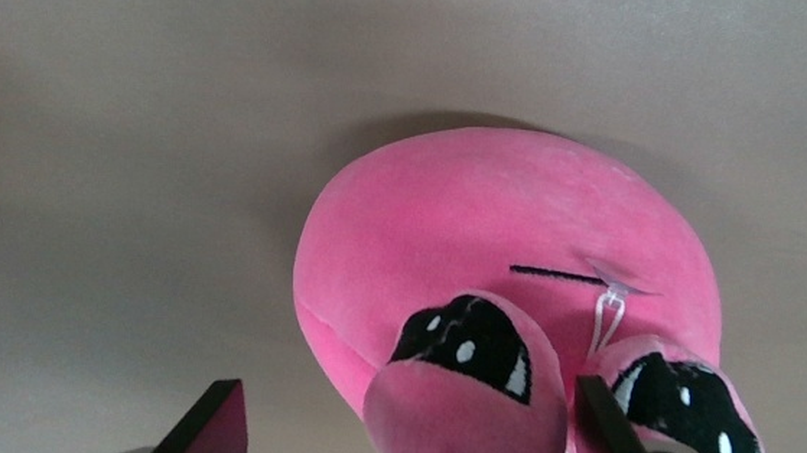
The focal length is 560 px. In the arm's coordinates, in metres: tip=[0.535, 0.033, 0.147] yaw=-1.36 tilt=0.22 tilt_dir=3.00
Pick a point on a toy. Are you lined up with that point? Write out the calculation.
Toy: pixel (481, 267)
Spot straight below the gripper: (411, 387)
Gap right in the image ≈ 0.020 m
Gap up in the image ≈ 0.021 m
Image right, in the arm's axes = (cos(yaw), sin(yaw)) = (cos(-1.36), sin(-1.36)) = (0.209, -0.978)
Image up, in the arm's axes = (-sin(yaw), cos(yaw)) = (0.978, 0.209)
Move = gap right · image right + gap up · image up = 0.020 · (0.209, -0.978) + 0.021 · (0.978, 0.209) = (0.025, -0.015) m
New position = tip + move = (0.535, 0.033) + (0.025, -0.015) = (0.560, 0.018) m
Length of the move = √(0.025² + (-0.015)²) = 0.029 m
Lined up (within 0.02 m)? 0.029 ≥ 0.02, so no
